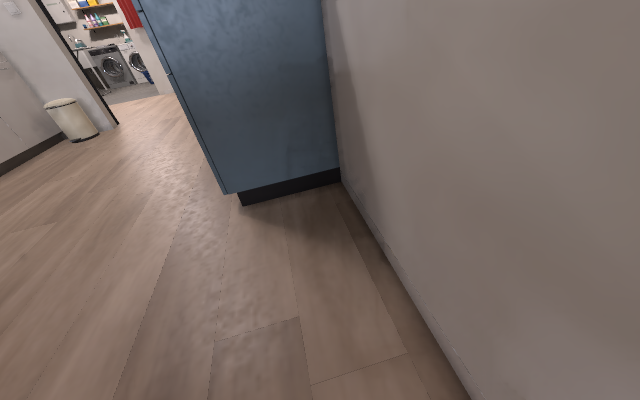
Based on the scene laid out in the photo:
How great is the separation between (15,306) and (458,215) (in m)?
1.39

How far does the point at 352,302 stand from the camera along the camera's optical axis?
665mm

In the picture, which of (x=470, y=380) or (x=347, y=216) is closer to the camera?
(x=470, y=380)

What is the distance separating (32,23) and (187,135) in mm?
1667

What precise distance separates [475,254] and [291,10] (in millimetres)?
839

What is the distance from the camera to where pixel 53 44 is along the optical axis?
7.255ft

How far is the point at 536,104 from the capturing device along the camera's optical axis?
220 millimetres

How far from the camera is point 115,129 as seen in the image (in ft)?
8.74

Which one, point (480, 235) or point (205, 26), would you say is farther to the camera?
point (205, 26)

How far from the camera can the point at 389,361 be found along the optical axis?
0.54m

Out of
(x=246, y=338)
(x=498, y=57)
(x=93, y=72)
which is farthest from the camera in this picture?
(x=93, y=72)

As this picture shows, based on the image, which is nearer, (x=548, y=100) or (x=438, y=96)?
(x=548, y=100)

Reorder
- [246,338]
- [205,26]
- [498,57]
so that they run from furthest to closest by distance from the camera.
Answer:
[205,26]
[246,338]
[498,57]

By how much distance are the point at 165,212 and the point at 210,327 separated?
72.9 cm

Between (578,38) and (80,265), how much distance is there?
1424 mm

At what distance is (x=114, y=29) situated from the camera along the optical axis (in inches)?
231.11

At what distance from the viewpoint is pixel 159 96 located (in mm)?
4050

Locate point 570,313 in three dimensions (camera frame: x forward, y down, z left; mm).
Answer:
(239, 112, -246)

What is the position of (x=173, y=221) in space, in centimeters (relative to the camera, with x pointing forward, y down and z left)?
(110.0, 9.7, 66.3)

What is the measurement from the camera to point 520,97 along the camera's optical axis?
233mm

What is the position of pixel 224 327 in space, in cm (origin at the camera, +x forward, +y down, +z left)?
(66.3, 34.8, 26.0)

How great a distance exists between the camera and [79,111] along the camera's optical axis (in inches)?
94.05

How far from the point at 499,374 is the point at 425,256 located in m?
0.21
